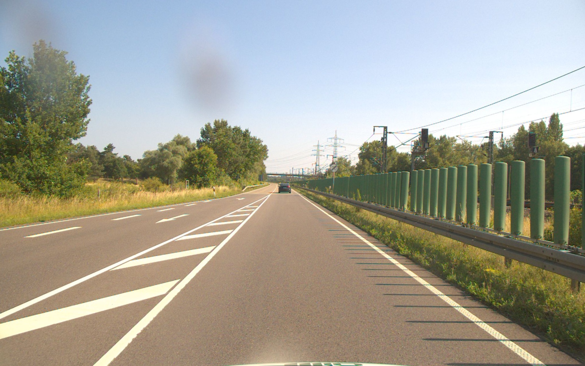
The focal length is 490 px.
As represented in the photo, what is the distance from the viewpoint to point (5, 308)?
5.90 meters

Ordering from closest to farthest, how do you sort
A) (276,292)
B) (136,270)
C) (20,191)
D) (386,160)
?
(276,292), (136,270), (20,191), (386,160)

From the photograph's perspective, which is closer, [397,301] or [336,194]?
[397,301]

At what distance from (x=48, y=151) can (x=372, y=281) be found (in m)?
23.3

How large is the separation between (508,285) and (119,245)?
337 inches

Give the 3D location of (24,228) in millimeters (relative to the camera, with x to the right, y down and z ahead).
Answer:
(-8753, 1475, 15812)

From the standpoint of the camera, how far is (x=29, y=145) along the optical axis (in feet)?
77.1

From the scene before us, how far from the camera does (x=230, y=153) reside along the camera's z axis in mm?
73920

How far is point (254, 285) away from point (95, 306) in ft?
7.48

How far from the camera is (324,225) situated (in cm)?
1769

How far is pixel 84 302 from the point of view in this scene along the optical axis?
20.3 ft

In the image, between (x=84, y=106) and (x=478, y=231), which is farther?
(x=84, y=106)

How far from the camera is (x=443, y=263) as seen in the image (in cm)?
881

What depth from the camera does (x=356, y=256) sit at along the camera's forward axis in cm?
1029

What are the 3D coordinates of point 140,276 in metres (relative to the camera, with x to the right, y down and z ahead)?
(-2.54, 1.49, 7.96)

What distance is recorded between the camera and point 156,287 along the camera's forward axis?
708 cm

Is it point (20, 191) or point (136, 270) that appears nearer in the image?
point (136, 270)

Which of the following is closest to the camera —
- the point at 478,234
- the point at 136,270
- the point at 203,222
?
the point at 136,270

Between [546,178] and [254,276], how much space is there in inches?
190

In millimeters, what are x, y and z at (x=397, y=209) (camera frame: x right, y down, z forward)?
(3360, 942, 16483)

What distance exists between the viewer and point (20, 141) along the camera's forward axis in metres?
22.4

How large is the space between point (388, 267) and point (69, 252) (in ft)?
21.8

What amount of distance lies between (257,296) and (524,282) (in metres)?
3.84
